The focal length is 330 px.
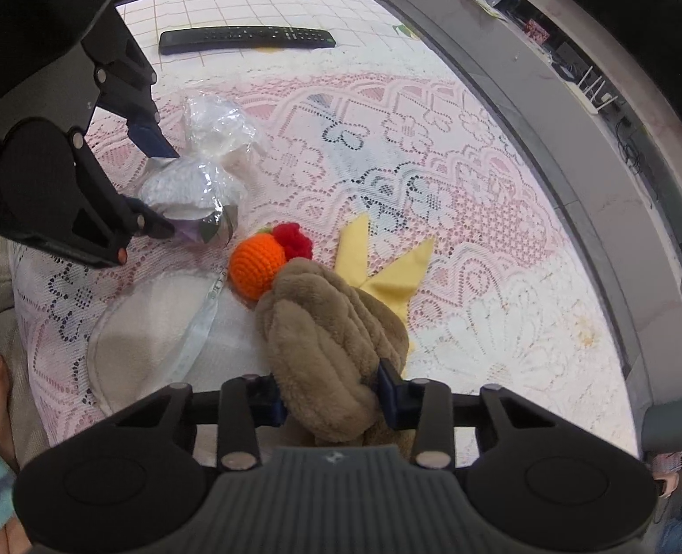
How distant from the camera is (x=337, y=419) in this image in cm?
10.8

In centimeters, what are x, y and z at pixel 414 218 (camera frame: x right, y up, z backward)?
(6.5, 5.2, -28.5)

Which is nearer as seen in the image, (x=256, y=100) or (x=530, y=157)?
(x=256, y=100)

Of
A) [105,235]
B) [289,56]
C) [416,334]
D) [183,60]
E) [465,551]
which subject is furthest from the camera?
[289,56]

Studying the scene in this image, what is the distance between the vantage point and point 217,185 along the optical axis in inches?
7.31

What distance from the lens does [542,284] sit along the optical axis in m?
0.313

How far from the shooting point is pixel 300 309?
0.128 metres

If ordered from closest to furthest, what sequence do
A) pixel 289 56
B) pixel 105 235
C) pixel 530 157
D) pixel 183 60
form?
pixel 105 235, pixel 183 60, pixel 289 56, pixel 530 157

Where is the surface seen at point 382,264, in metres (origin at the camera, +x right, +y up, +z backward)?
(0.032, 0.010, -0.257)

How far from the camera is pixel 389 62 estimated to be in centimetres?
38.0

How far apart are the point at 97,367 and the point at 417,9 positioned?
2.237 meters

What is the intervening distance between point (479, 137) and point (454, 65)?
1.270 metres

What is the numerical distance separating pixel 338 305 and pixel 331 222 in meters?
0.137

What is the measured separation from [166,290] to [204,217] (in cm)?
6.0

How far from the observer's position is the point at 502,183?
13.88 inches

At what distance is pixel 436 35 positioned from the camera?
54.87 inches

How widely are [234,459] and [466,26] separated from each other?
77.36 inches

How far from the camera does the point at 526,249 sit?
1.069ft

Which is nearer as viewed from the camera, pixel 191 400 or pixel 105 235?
pixel 191 400

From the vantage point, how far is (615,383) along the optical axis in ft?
1.026

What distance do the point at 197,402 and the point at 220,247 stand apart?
156 millimetres

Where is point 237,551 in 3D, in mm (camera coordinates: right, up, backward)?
(-15, -39, -33)

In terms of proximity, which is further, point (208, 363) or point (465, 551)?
point (208, 363)
